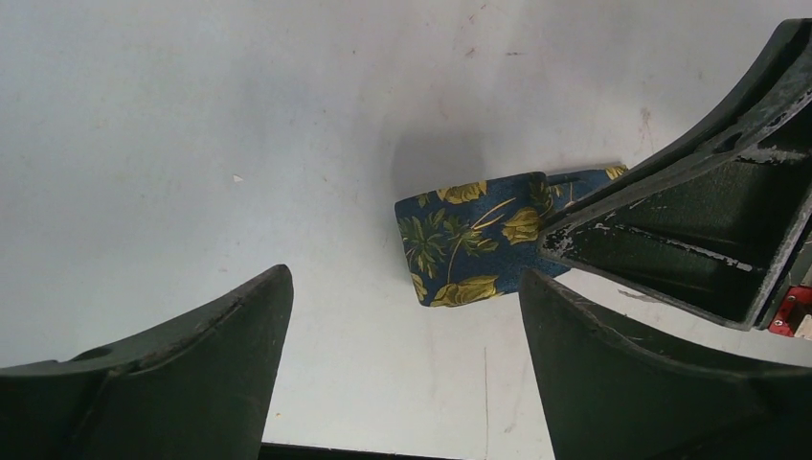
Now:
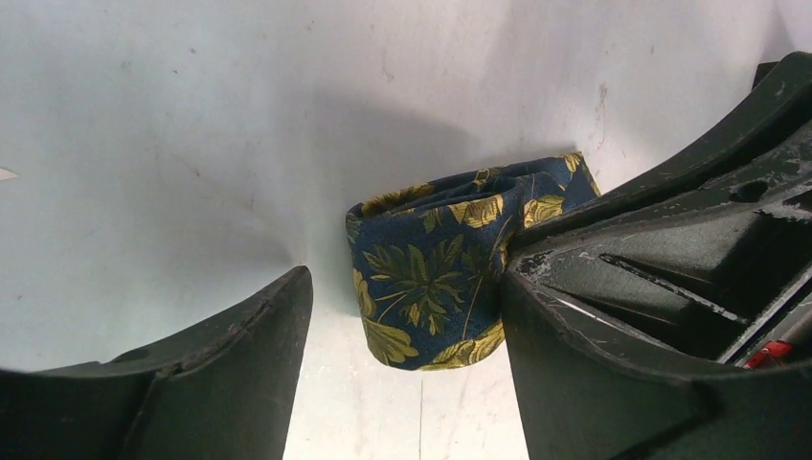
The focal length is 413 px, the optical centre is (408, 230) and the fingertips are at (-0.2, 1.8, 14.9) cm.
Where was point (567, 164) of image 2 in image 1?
[608, 174]
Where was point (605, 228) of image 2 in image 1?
[612, 198]
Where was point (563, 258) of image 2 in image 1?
[581, 231]
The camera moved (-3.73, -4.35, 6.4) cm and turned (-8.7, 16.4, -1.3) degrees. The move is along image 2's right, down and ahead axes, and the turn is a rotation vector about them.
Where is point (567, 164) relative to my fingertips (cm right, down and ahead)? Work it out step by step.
In image 1: (608, 174)
Lens distortion: small
Without the rotation = (608, 174) rotated by (8.7, -16.4, 1.3) degrees = (482, 119)
Parallax in x = 482 - 567 = -85 px
Pixels from centre = 482 - 408 = 74 px
Depth = (focal length * move right - pixels from centre * move ahead) / parallax = (413 * (-3.73) - 74 * 6.4) / (-85) = (-1540.49 - 473.6) / (-85) = -2014.09 / (-85) = 23.7 cm
Right of the camera = (x - centre x) * depth / focal length = (567 - 408) * 23.7 / 413 = 9.1 cm
Down from the camera = (y - centre y) * depth / focal length = (164 - 230) * 23.7 / 413 = -3.8 cm
Offset = (right, down, depth) - fingertips = (9.1, -3.8, 23.7) - (-0.2, 1.8, 14.9) = (9.3, -5.6, 8.8) cm
Would closing now pinch that exact spot? no
